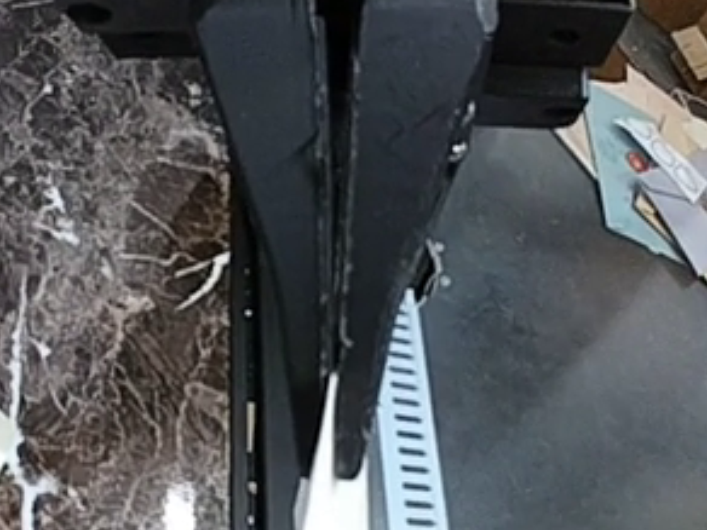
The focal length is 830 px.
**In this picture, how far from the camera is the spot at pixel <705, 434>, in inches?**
Approximately 24.0 inches.

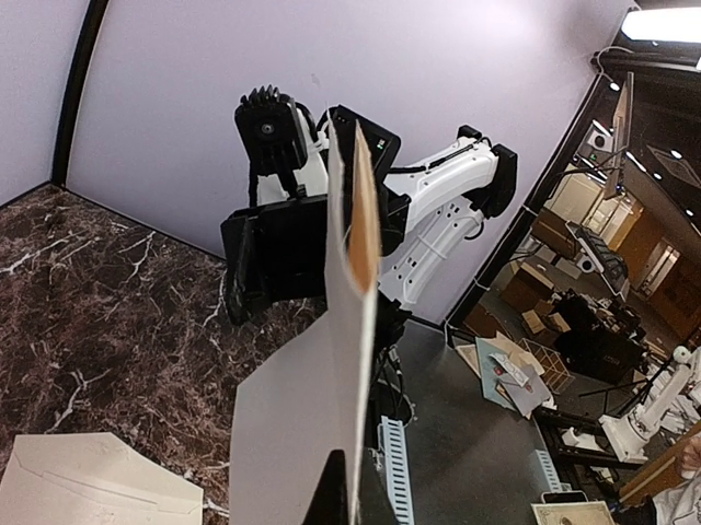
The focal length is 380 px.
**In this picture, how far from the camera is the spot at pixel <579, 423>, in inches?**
Approximately 29.4 inches.

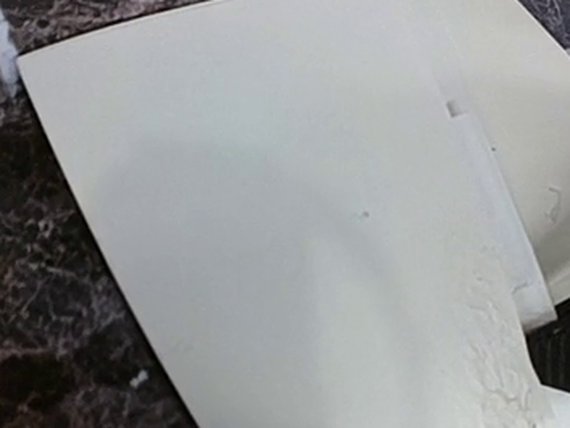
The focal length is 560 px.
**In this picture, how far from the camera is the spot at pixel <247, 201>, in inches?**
Approximately 4.1 inches.

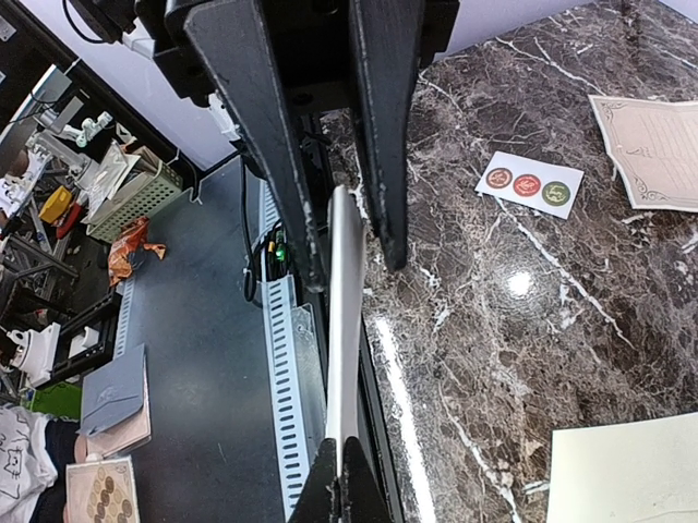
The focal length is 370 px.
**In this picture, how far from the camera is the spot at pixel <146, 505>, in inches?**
Approximately 16.1 inches.

